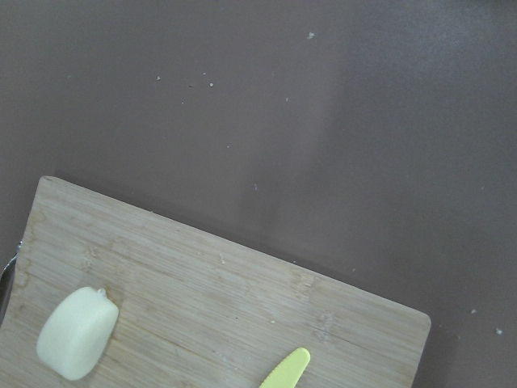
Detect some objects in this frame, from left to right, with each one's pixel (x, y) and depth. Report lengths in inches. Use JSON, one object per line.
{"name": "dark metal utensil", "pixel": [6, 278], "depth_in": 13.6}
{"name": "white oval object", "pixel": [76, 335], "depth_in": 10.5}
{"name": "wooden cutting board", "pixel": [199, 309], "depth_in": 11.1}
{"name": "yellow-green knife", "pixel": [287, 374], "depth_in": 10.2}

